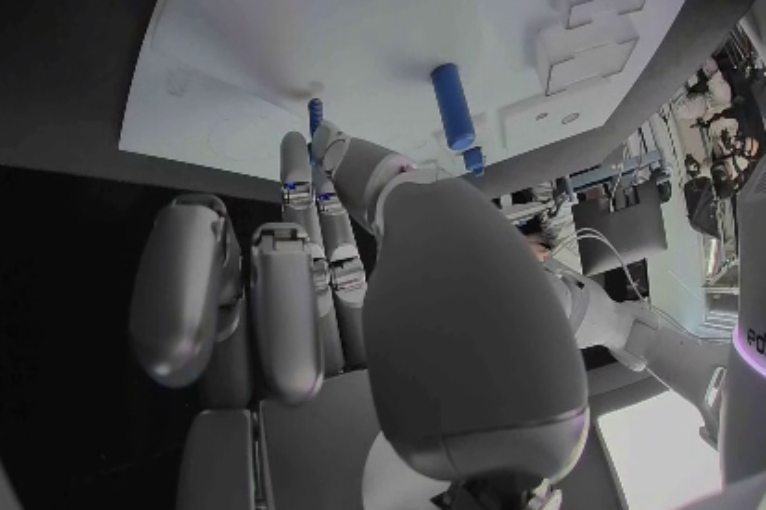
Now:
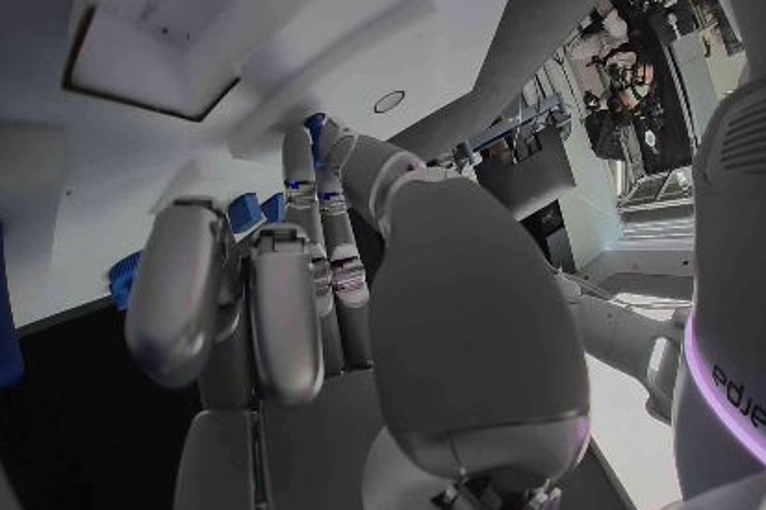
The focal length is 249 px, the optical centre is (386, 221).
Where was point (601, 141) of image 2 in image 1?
[698, 212]
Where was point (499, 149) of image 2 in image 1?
[597, 194]
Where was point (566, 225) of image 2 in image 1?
[651, 294]
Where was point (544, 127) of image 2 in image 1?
[643, 181]
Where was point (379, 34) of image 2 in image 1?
[585, 85]
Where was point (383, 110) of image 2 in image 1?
[561, 122]
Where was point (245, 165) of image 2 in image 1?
[493, 127]
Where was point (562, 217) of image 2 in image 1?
[648, 285]
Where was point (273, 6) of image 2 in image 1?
[583, 73]
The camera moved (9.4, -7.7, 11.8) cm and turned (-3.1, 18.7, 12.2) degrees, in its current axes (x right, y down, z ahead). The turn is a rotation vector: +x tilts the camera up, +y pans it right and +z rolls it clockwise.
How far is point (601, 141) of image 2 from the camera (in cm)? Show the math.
In image 1: (698, 212)
Lens distortion: too large to triangulate
Depth by eye ≈ 204.8 cm
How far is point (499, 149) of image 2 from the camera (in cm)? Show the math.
In image 1: (597, 194)
Lens distortion: too large to triangulate
Depth by eye ≈ 137.8 cm
